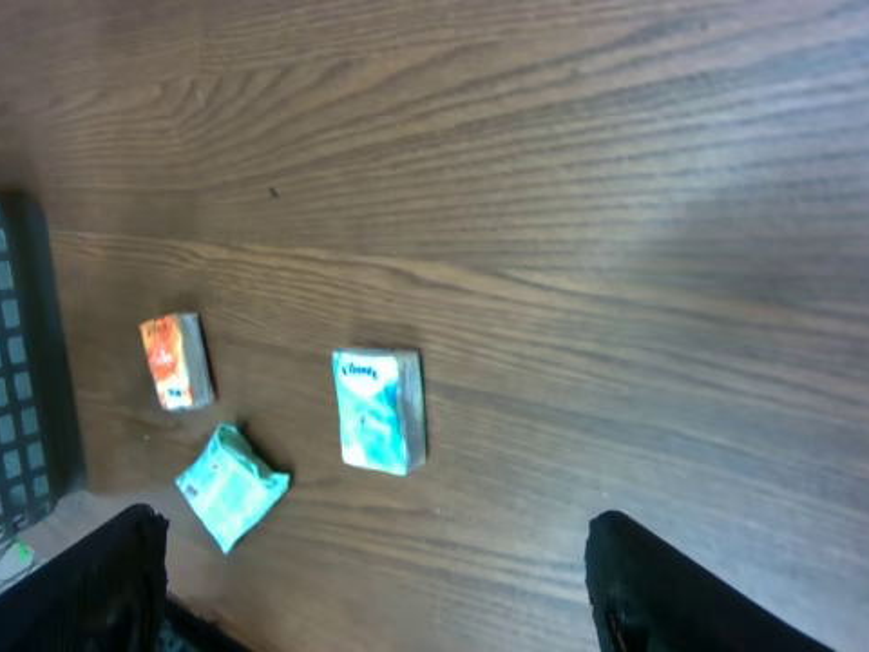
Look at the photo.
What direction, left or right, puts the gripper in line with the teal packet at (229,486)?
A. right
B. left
B
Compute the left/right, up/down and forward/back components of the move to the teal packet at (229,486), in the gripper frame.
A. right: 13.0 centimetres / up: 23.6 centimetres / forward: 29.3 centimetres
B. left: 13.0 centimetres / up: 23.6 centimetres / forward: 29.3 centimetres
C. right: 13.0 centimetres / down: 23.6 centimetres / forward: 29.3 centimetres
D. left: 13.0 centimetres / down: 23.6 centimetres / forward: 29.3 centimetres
D
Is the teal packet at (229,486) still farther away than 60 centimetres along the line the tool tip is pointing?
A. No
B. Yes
A
